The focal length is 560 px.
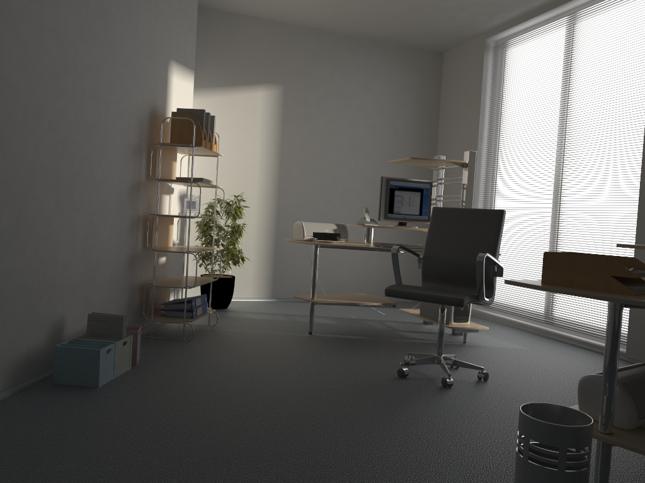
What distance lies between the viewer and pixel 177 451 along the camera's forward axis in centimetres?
213

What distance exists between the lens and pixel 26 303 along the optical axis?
275cm

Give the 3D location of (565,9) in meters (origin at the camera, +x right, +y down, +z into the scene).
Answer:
(2.17, -2.08, 5.00)

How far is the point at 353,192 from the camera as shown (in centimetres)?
635

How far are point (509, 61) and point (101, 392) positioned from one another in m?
4.91

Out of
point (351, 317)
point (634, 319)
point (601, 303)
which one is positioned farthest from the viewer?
point (351, 317)

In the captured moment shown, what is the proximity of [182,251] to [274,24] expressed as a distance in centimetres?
313

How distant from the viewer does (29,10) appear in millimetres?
2622

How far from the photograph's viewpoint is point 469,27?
577 centimetres

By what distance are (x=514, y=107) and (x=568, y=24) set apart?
2.96ft

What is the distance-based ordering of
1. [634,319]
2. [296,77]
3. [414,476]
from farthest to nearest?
1. [296,77]
2. [634,319]
3. [414,476]

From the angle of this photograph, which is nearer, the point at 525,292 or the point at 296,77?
the point at 525,292

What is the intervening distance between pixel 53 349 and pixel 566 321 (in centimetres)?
397

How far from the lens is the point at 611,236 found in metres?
4.55

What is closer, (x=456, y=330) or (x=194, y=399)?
(x=194, y=399)

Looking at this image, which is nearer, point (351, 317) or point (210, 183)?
point (210, 183)

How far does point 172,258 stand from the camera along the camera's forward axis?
15.3ft

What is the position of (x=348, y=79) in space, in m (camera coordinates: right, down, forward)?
(0.29, -1.82, 6.26)

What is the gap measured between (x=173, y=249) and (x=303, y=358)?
1230 mm

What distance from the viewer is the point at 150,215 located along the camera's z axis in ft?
13.6

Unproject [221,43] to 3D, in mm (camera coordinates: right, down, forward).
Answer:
(-1038, -2034, 5734)

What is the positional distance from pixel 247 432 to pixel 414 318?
3.35 meters

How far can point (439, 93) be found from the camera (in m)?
6.68
